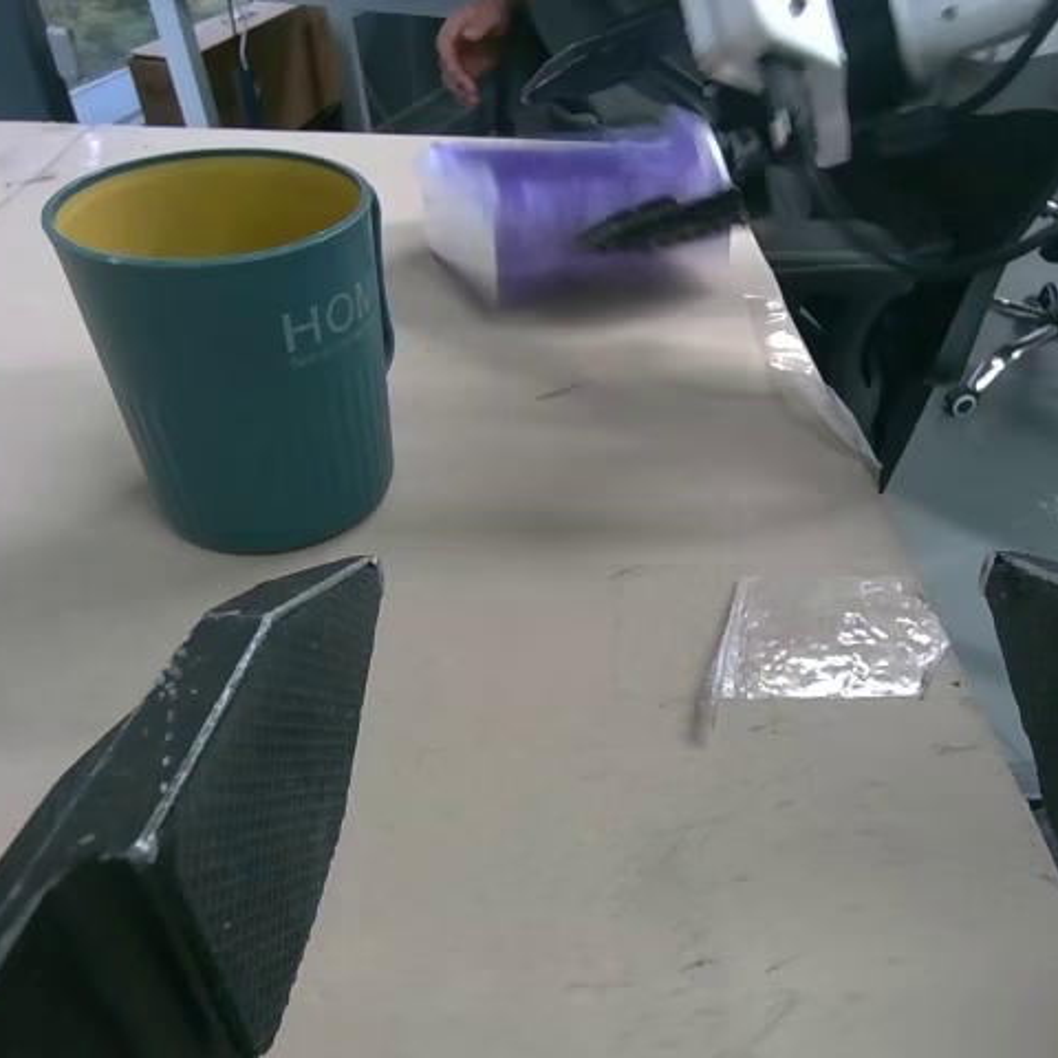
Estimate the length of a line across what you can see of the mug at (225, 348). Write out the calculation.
True size ≈ 12.2 cm
Edges: (203, 151), (248, 554)
Size in the image = sqrt((248 - 203)^2 + (554 - 151)^2) = 406 px
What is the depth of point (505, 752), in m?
0.208
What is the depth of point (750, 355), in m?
0.359
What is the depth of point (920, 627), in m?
0.246
